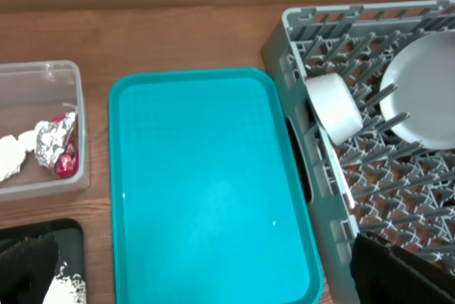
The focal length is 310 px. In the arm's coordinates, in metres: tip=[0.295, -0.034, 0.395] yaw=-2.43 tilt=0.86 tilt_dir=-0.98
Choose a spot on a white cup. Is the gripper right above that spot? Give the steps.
White cup: at (336, 111)
Spot straight below the gripper: (165, 257)
Error right in the image: about 0.231 m
Error up in the image: about 0.198 m
Image right, in the arm's axes = (cos(yaw), sin(yaw)) = (cos(-2.43), sin(-2.43)) = (-0.757, -0.653)
Image up, in the arm's axes = (-sin(yaw), cos(yaw)) = (0.653, -0.757)
Move = error right * image right + error up * image up = 0.231 * (-0.757, -0.653) + 0.198 * (0.653, -0.757) = (-0.046, -0.301) m
Goal = tip + move = (0.295, -0.034) + (-0.046, -0.301) = (0.249, -0.335) m
Distance to move = sqrt((-0.046)^2 + (-0.301)^2) = 0.304 m
Lined up (within 0.02 m)? 0.304 >= 0.02, so no
